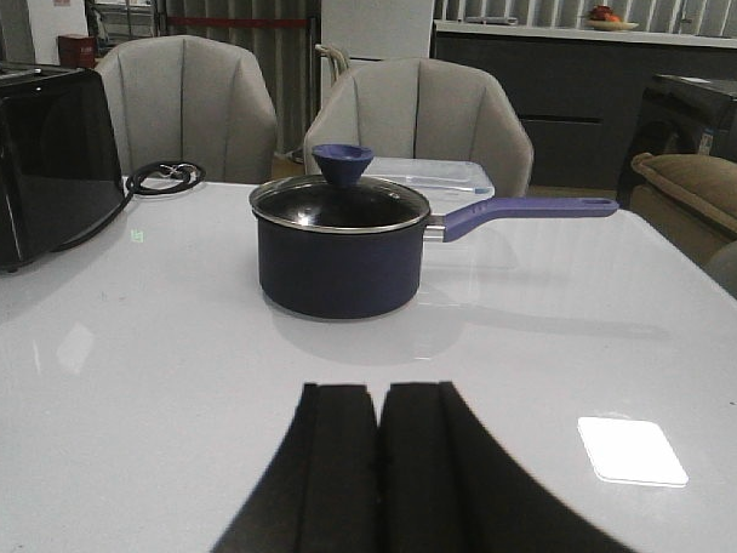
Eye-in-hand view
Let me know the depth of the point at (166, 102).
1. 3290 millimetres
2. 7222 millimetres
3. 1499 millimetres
3
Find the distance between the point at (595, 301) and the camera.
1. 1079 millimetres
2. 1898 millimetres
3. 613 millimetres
3
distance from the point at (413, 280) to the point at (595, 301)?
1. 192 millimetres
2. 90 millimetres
1
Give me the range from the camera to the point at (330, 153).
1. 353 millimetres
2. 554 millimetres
2
